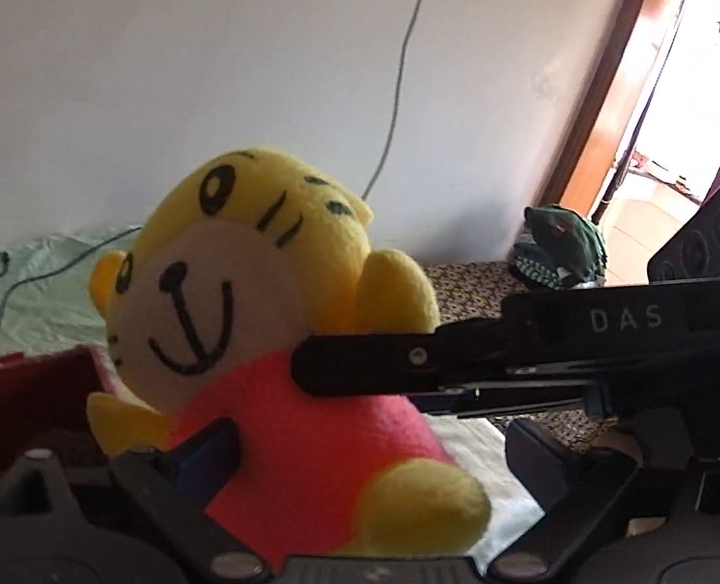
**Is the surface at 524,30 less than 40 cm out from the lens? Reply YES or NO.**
NO

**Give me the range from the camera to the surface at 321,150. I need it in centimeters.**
Roughly 83.2 cm from the viewpoint.

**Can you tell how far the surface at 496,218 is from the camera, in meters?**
It's roughly 1.326 m from the lens.

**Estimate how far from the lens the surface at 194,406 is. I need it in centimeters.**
The camera is 13.9 cm from the surface at 194,406.

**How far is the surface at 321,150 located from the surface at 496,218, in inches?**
About 26.4 in, straight-line.

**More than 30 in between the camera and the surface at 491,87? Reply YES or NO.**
YES

